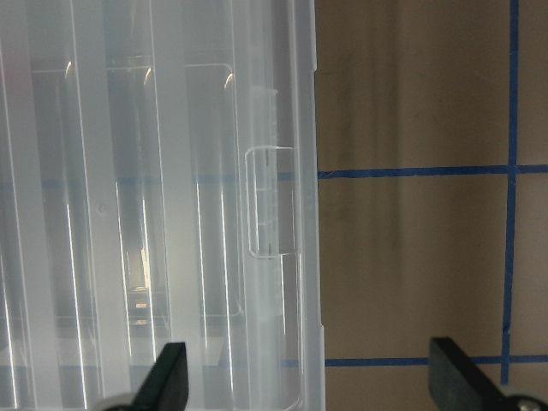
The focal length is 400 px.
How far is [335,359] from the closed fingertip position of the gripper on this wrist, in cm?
37.6

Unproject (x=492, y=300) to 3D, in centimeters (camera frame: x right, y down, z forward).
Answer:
(26.8, 11.8, 49.1)

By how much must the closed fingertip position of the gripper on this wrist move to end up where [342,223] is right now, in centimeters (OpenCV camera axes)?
(7.0, -3.5, 32.7)

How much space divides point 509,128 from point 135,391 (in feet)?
1.70

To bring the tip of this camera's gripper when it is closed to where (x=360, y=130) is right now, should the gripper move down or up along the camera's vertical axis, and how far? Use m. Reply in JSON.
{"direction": "up", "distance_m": 0.147}

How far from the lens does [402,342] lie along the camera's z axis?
1.641 ft

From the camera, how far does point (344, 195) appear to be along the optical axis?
19.04 inches

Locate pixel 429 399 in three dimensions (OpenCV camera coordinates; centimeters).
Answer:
(19.6, 24.8, 50.7)

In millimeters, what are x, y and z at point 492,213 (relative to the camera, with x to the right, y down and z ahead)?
(262, 10, 480)

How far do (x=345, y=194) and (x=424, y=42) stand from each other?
0.652 feet

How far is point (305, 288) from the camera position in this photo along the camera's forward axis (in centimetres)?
32.1

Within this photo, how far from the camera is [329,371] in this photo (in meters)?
0.51

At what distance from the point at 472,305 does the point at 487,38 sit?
1.048 feet

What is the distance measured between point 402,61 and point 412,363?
0.37 m

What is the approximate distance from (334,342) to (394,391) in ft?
0.33

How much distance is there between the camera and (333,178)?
0.48m

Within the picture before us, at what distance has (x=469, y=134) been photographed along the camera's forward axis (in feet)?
1.55

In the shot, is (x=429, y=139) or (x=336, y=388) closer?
(x=429, y=139)

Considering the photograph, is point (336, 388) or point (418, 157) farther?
point (336, 388)

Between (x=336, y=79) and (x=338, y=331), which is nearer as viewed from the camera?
(x=336, y=79)

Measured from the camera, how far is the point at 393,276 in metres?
0.49

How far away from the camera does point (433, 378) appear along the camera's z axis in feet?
0.46

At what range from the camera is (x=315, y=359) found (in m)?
0.33

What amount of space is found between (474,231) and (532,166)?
0.333ft
